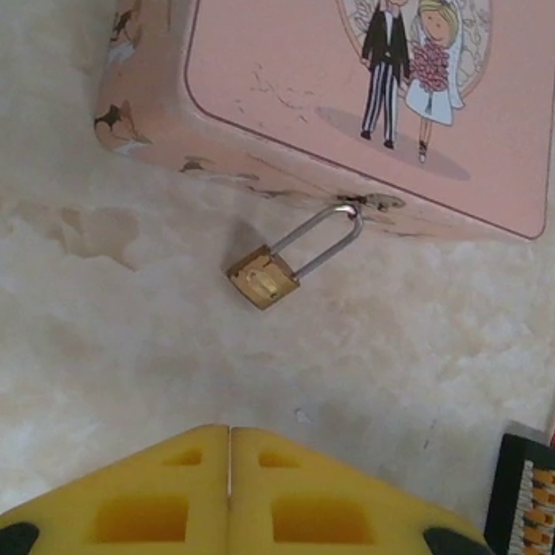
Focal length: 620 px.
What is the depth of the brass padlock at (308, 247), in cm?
31.7
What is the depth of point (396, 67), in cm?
28.6
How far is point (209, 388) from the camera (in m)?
0.32
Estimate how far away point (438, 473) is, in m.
0.42
